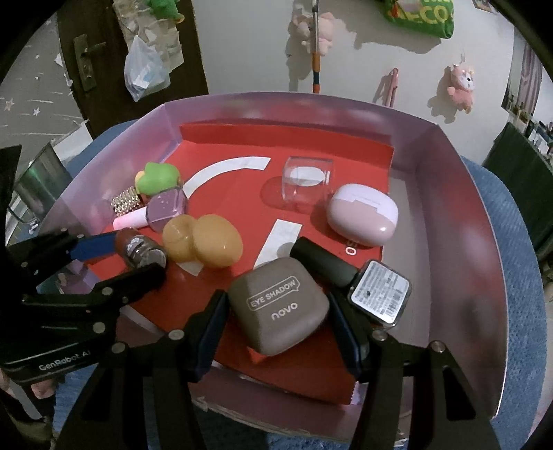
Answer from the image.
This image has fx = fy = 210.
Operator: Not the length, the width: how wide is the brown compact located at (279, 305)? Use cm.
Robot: 4.6 centimeters
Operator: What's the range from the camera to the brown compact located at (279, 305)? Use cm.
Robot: 10.5 centimeters
